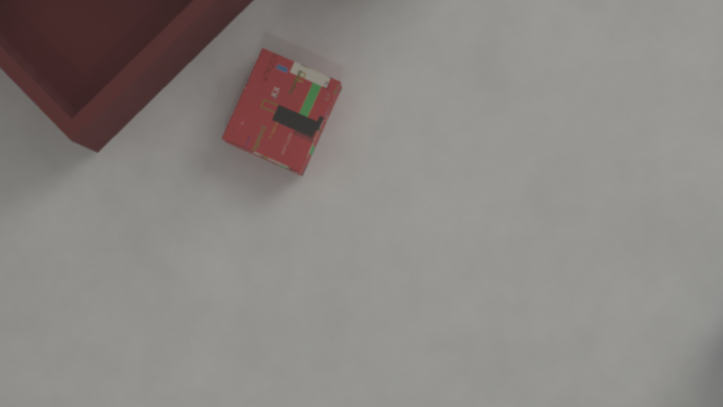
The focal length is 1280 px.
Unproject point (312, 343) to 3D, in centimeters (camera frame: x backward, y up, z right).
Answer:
(-88.8, -9.7, -3.4)

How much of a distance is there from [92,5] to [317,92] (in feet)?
0.580

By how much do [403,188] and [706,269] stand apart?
0.215m

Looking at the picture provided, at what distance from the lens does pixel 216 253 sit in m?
0.894

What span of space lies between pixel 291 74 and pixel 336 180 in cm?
8.1

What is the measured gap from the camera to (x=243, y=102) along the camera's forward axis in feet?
2.855

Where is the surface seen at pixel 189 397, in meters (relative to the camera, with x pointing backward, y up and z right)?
(-0.888, -0.135, -0.120)

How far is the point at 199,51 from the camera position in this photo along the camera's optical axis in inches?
35.34

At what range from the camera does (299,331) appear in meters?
0.889

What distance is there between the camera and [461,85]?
0.897 m

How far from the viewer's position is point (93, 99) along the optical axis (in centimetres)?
82.7

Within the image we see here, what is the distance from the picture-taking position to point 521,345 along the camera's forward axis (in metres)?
0.885

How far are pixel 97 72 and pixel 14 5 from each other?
0.078 metres

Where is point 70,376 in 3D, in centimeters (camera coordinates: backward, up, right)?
(-89.1, -12.1, -20.3)

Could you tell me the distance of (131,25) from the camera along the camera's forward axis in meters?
0.903

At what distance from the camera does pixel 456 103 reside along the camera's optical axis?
2.941ft
